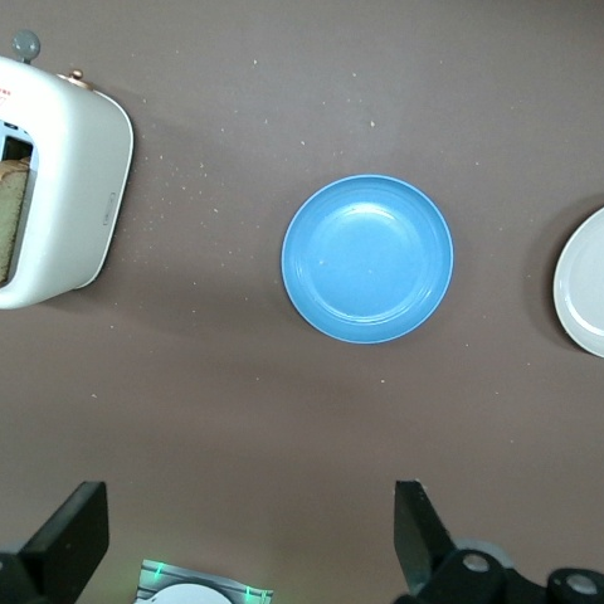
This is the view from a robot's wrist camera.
If I pad the canvas so the white toaster ends up centred, which side needs no padding, left or right?
Right.
Moving the white toaster away from the photo's centre by pulling: which side is the puller on, right or left?
Left.
